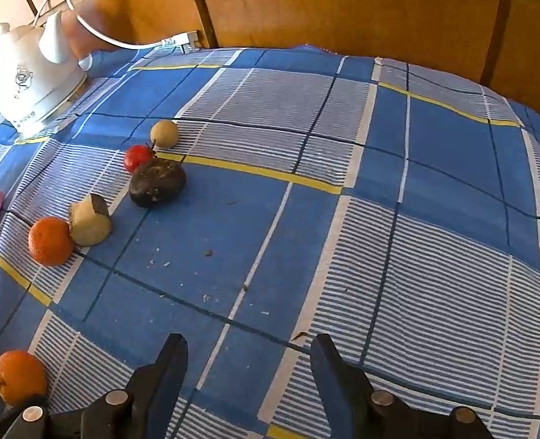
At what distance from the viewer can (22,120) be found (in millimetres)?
307

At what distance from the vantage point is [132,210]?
0.690ft

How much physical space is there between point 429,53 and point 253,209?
30.5 cm

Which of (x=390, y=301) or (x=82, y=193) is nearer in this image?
(x=390, y=301)

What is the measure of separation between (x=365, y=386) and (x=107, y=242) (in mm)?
195

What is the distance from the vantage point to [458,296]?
147mm

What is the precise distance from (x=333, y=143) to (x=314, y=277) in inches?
4.38

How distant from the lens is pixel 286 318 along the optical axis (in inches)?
6.03

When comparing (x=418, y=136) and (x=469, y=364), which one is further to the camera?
(x=418, y=136)

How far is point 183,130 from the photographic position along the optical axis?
0.255 m

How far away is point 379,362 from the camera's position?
0.434ft

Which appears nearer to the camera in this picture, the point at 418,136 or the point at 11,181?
the point at 418,136

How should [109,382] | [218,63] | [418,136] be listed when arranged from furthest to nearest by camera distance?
1. [218,63]
2. [418,136]
3. [109,382]

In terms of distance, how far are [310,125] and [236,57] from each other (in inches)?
6.70

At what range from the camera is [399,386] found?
124 millimetres

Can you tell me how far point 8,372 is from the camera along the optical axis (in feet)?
0.361

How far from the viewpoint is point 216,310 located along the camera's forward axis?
0.523 feet

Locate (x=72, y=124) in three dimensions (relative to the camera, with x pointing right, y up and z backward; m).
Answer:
(-0.239, 0.128, -0.296)

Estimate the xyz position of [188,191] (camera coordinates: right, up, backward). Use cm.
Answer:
(-6.0, 2.1, -21.3)

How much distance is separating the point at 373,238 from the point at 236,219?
8.9 centimetres

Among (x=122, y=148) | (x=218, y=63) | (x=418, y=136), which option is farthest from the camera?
(x=218, y=63)

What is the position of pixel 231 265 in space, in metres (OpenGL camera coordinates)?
(-0.023, -0.028, -0.175)

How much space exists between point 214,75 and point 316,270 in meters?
0.256
